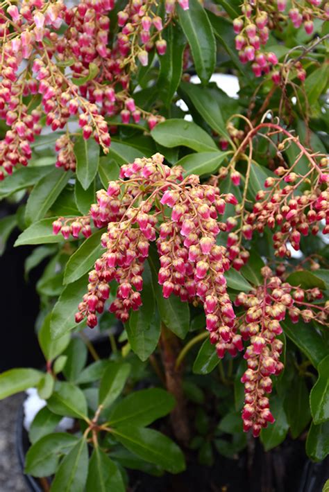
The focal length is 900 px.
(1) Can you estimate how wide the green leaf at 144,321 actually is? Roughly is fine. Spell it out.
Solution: Two centimetres.
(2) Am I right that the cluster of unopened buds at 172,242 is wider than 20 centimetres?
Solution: Nope.
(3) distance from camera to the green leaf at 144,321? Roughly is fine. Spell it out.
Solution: Fifty-five centimetres.
